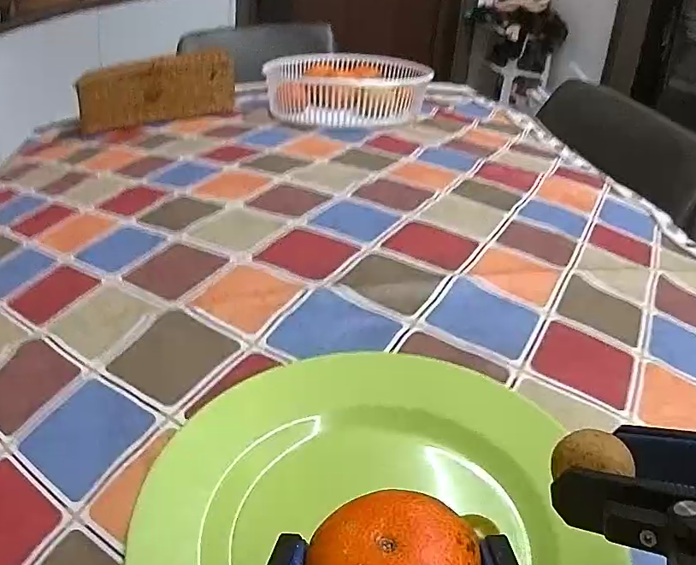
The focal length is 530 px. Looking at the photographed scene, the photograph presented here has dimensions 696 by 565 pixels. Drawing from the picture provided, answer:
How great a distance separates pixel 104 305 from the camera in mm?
364

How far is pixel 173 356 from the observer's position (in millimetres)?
315

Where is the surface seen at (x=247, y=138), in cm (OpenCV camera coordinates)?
(-13.6, -20.2, 69.5)

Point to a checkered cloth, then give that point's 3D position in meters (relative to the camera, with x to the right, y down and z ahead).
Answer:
(227,262), at (-0.094, -0.018, 0.411)

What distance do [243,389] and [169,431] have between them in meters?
0.048

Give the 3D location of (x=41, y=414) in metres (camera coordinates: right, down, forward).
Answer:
(-0.187, 0.068, 0.272)

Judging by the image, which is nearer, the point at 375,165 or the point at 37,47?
the point at 375,165

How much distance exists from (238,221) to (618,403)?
347 mm

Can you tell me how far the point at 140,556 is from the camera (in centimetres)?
18.2

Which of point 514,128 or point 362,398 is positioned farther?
point 514,128

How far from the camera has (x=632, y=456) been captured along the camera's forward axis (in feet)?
0.450

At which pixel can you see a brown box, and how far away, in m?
[156, 89], 0.759 m

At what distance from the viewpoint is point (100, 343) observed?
32.8 centimetres

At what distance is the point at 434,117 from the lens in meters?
0.826

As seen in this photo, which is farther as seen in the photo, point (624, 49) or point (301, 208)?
point (624, 49)

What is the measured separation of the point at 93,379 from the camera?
29.7cm

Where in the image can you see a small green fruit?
(481, 525)

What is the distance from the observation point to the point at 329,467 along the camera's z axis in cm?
24.1

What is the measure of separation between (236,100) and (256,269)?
60.9cm

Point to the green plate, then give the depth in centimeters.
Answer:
[270, 485], 23.0 centimeters

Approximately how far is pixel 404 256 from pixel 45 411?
0.289 meters
